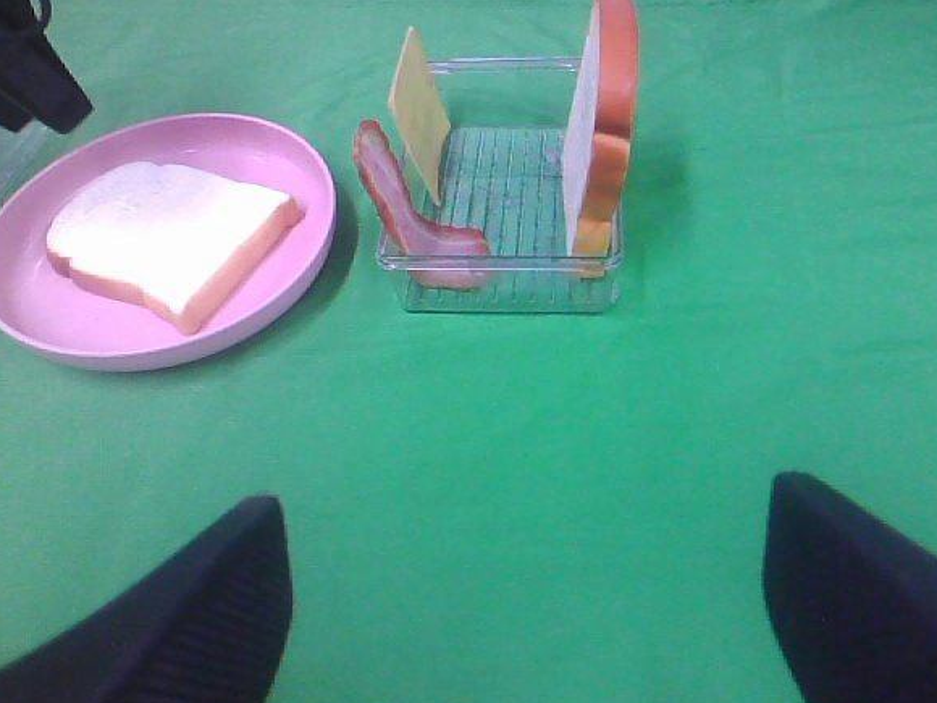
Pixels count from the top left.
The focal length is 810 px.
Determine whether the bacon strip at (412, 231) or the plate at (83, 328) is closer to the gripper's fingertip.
the bacon strip
